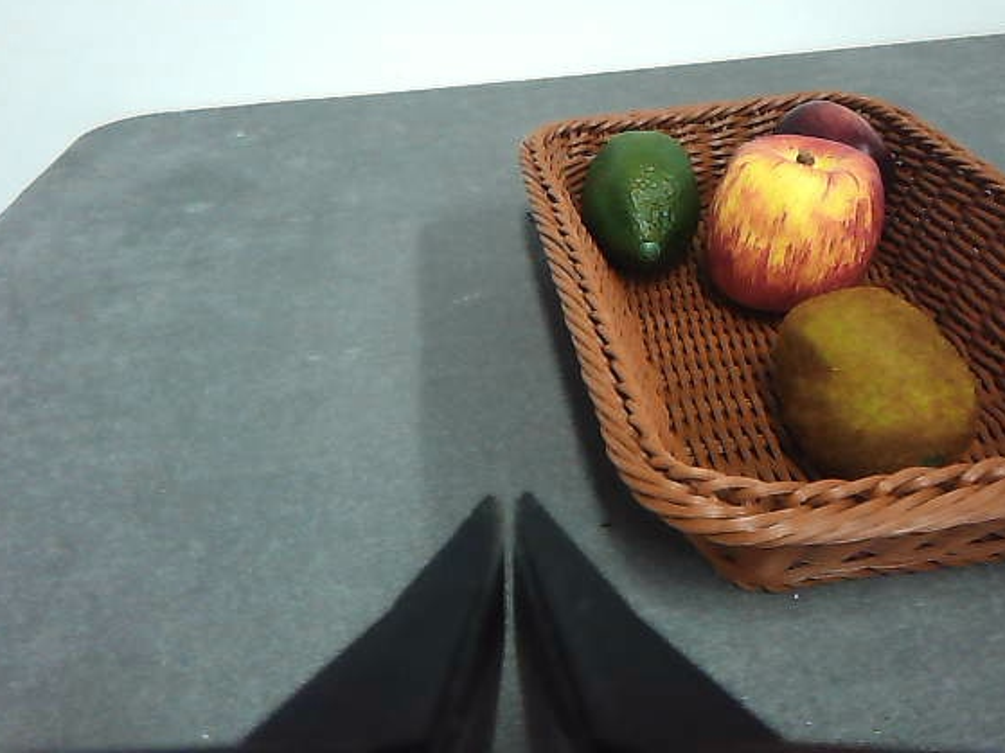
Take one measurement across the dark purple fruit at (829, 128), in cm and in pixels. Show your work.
Real size ≈ 4.9 cm
Endpoints: (791, 111), (886, 155)
Size in pixels = √((886 − 791)² + (155 − 111)²) = 105 px
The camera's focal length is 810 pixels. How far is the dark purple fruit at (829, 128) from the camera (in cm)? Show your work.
Depth = focal length × real size / size in pixels = 810 × 4.9 / 105 = 37.8 cm
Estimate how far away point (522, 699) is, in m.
0.23
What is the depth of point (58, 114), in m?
0.68
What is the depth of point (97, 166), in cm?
60.0
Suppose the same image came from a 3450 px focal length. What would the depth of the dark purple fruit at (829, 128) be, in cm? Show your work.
Depth = focal length × real size / size in pixels = 3450 × 4.9 / 105 = 161.0 cm
